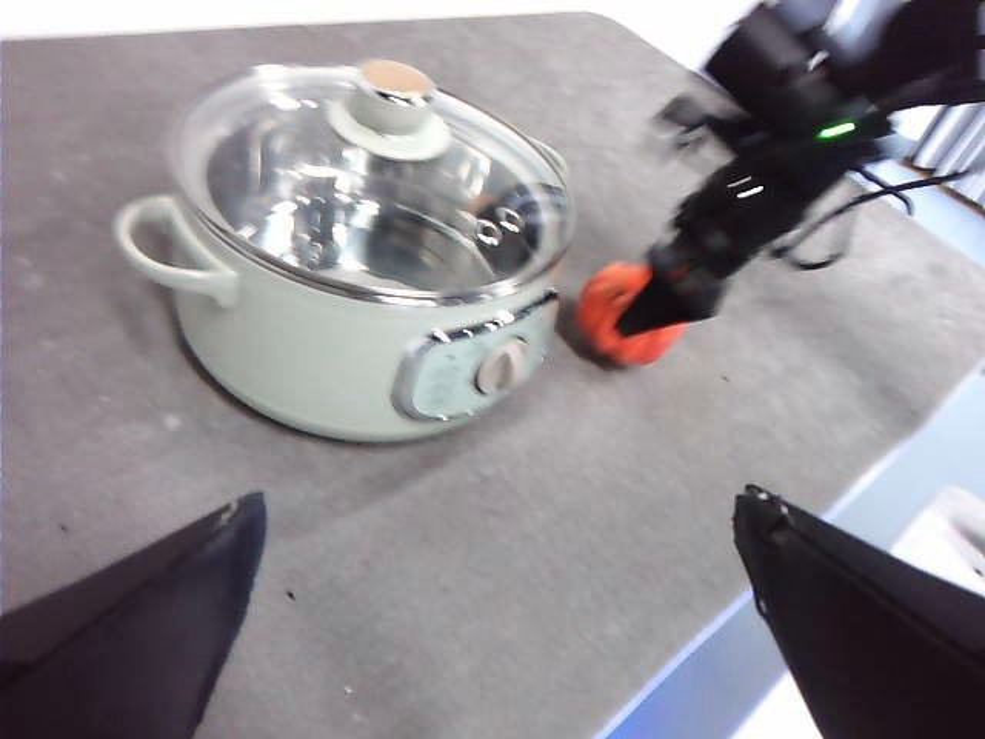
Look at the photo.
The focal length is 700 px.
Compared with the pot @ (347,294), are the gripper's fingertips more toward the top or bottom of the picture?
Bottom
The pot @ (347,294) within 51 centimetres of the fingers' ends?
Yes
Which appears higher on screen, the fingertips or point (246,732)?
The fingertips
